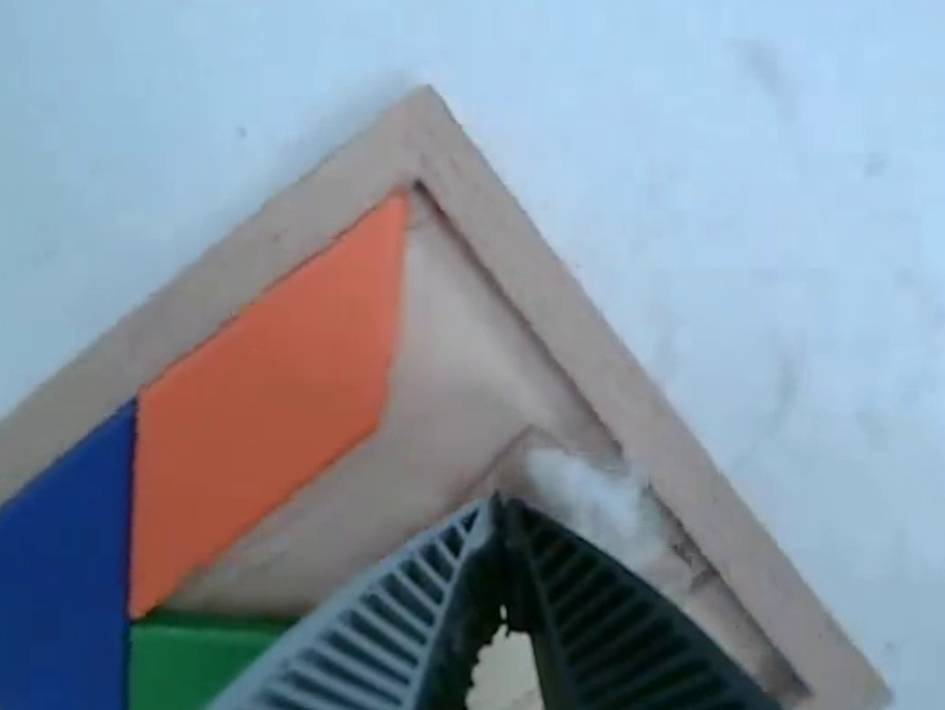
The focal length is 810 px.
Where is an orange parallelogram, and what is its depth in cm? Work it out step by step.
Position in the image: (268, 401)
Opposite edges: (214, 336), (320, 470)
Apparent size = sqrt((320 - 214)**2 + (470 - 336)**2) = 171 px
Real size ~ 2.5 cm
Distance from the camera = focal length * real size / apparent size = 810 * 2.5 / 171 = 11.8 cm
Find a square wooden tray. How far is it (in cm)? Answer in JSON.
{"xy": [566, 337], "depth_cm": 12.4}
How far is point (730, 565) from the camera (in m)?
0.13
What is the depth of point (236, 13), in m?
0.12
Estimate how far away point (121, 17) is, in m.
0.12
